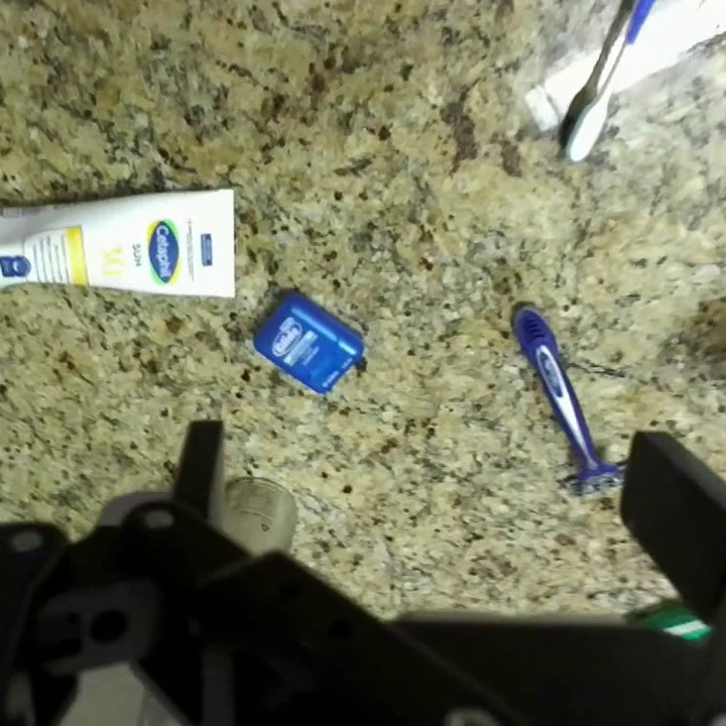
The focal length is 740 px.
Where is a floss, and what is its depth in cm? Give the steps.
Pixel: (308, 344)
Endpoints: (268, 314), (347, 371)
Span in the image = √((347 - 268)² + (371 - 314)²) = 97 px
Real span ≈ 5.2 cm
Distance = focal length · real span / span in the image = 740 · 5.2 / 97 = 39.7 cm
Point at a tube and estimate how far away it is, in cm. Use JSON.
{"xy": [103, 247], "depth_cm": 37.5}
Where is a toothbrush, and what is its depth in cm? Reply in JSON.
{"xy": [623, 44], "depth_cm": 30.8}
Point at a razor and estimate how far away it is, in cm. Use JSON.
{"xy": [563, 398], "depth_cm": 38.3}
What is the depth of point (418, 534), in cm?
47.8
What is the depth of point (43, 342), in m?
0.452
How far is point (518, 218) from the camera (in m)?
0.358
